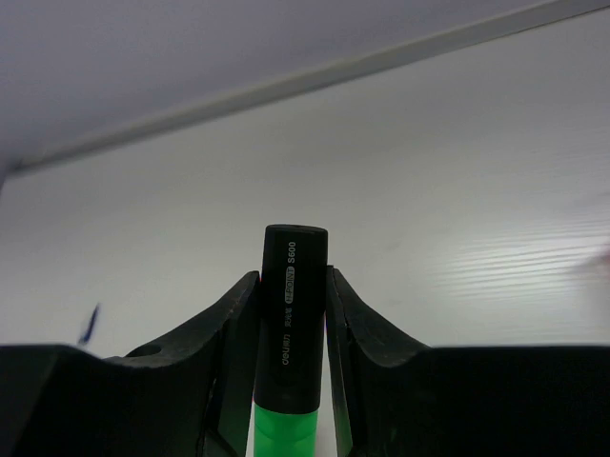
**I want to know how far pixel 207,18 is from the camera.
a: 22.5 centimeters
b: 113.0 centimeters
c: 66.0 centimeters
d: 38.5 centimeters**
d

**closer to camera: pixel 105,206 or pixel 465,172?
a: pixel 105,206
b: pixel 465,172**
b

**Less than 81 centimeters from the camera: is that where pixel 479,87 is?
a: Yes
b: No**
a

**closer one? pixel 27,101 / pixel 284,429
a: pixel 27,101
b: pixel 284,429**
b

**In this image, is pixel 235,118 over 67 centimeters away from the camera?
a: No
b: Yes**
a

**Give an estimate of the distance between pixel 284,429 and pixel 27,101.
a: 399.1 centimeters
b: 210.5 centimeters
c: 111.1 centimeters
d: 58.6 centimeters**
d

**How far does pixel 105,206 sit from pixel 207,18?
a: 28.4 centimeters
b: 13.3 centimeters**
a

**What's the straight distance from pixel 465,172 over to pixel 235,118?
a: 60.2 centimeters
b: 27.8 centimeters**
b

